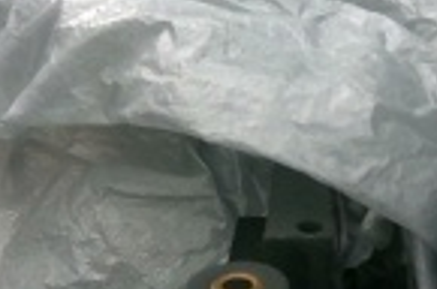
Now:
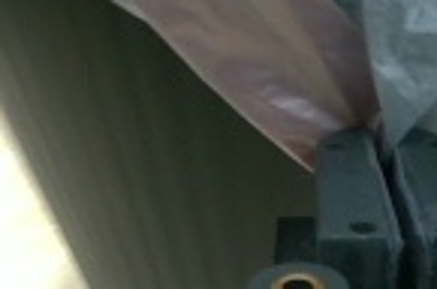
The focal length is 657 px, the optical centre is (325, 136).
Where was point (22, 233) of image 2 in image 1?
out of view
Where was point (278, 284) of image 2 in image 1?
on the gripper
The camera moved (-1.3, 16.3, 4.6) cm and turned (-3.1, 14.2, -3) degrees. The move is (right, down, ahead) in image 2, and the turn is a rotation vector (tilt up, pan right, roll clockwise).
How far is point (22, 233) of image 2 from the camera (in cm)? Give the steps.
Match in image 1: out of view, so can't triangulate
Estimated depth ~ 34.5 cm
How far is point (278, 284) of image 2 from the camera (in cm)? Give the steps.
Match in image 1: it moves with the camera, so can't triangulate
Estimated depth ~ 7.0 cm
